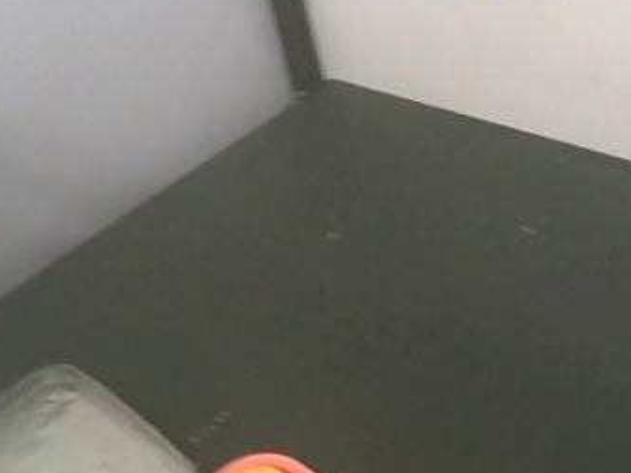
From the viewpoint of this photo, the point at [117, 136] is 797 mm away.
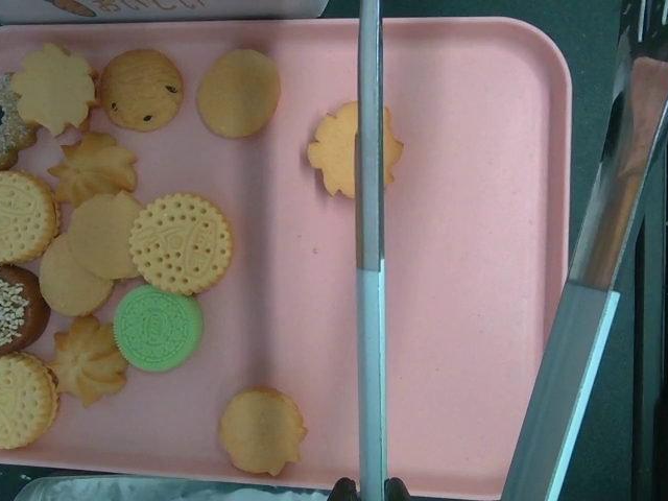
From the viewpoint of this photo, the point at [456, 394] is 208 mm away.
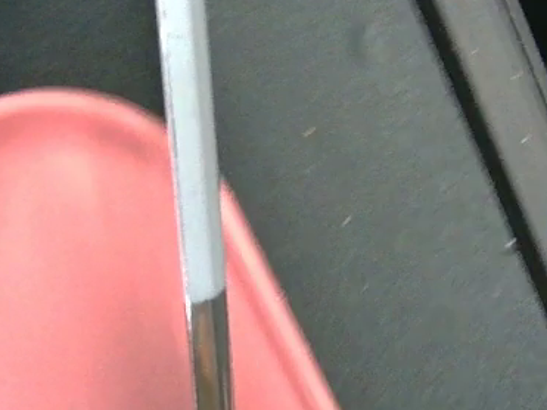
From the viewpoint of this photo, the point at [515, 350] is 118 mm away.
